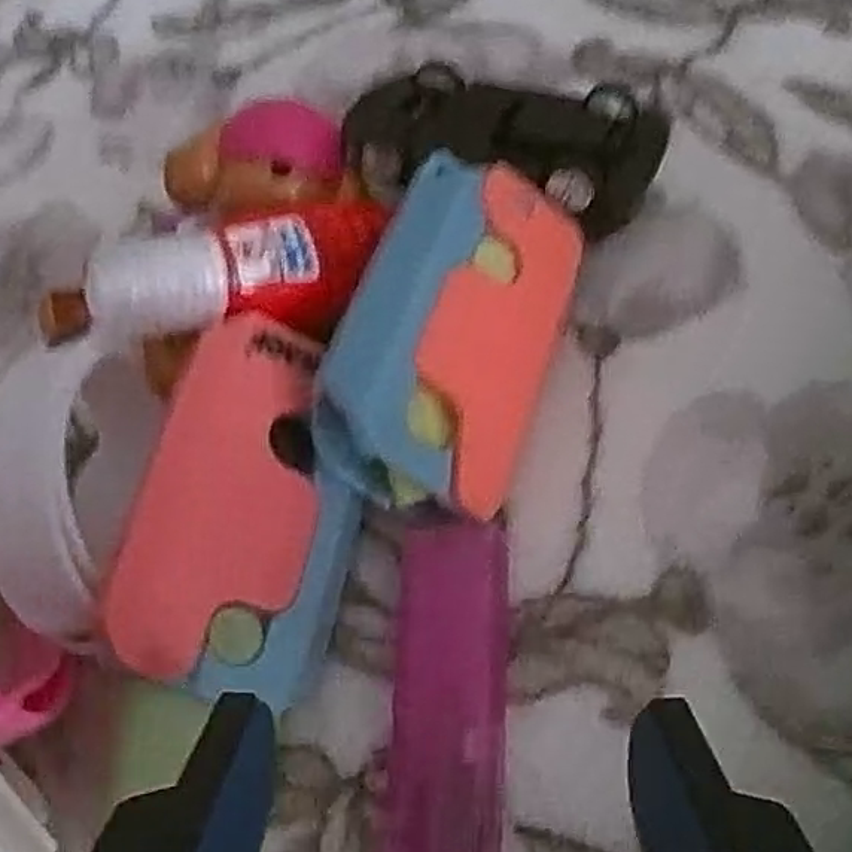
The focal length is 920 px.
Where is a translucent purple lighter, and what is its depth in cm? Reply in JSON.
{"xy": [446, 819], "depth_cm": 14.5}
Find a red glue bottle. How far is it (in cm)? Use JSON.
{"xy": [289, 261], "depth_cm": 17.3}
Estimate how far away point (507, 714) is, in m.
0.16
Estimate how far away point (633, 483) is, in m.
0.17
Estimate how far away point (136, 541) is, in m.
0.15
